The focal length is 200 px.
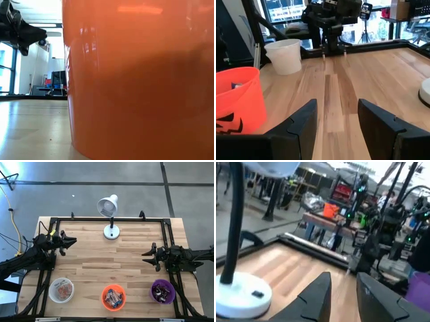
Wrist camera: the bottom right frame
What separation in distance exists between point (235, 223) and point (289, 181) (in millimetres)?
5199

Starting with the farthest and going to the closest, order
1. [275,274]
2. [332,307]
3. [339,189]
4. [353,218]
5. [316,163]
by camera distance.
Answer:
[316,163] > [339,189] > [353,218] > [275,274] > [332,307]

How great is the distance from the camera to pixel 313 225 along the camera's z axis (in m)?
1.947

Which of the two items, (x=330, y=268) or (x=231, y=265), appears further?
(x=330, y=268)

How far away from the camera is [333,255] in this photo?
33.75 inches

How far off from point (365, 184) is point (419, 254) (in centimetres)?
86.8

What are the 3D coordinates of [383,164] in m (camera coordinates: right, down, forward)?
(1.489, -1.890, 4.774)

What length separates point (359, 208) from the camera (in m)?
2.177

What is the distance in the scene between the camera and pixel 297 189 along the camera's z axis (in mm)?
5298

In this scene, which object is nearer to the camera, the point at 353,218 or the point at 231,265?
the point at 231,265

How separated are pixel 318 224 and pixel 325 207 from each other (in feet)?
1.201

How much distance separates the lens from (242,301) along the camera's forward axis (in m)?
0.357

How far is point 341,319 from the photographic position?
461 mm

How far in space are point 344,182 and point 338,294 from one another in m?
3.020

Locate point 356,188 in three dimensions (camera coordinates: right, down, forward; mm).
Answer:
(357, -567, 2066)

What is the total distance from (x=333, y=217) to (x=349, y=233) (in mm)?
397

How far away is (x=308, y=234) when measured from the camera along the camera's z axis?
1.974m

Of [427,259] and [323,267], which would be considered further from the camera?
[427,259]

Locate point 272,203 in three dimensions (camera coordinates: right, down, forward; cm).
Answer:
(-120.0, -92.1, 469.9)

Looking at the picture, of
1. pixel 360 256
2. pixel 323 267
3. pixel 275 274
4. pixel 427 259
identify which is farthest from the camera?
pixel 427 259

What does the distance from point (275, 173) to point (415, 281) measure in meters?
0.508

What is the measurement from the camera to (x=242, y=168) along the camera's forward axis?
13.46 inches

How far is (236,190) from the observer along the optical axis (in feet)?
1.153
